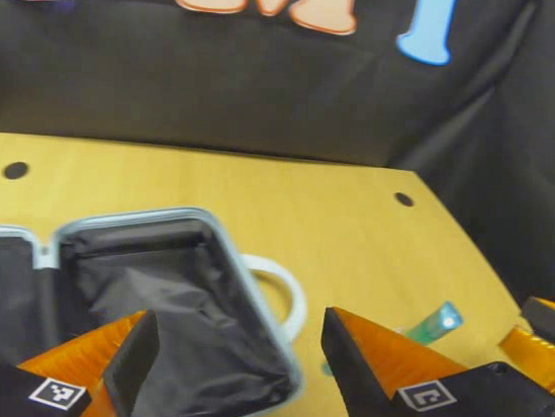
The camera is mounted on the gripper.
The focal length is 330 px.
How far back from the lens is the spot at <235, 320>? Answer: Around 36.3 cm.
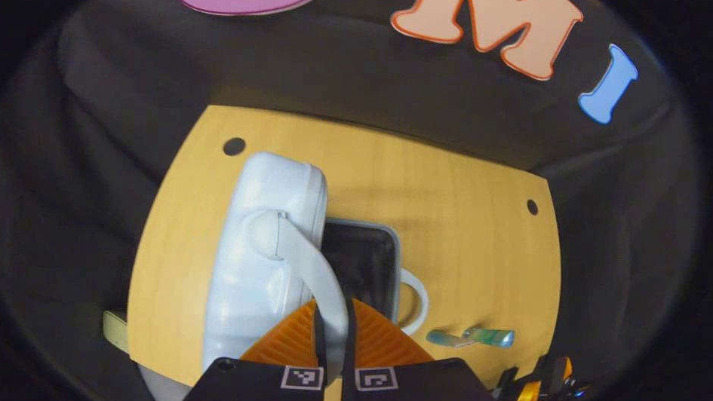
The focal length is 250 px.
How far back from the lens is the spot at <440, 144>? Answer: Around 60.5 cm.
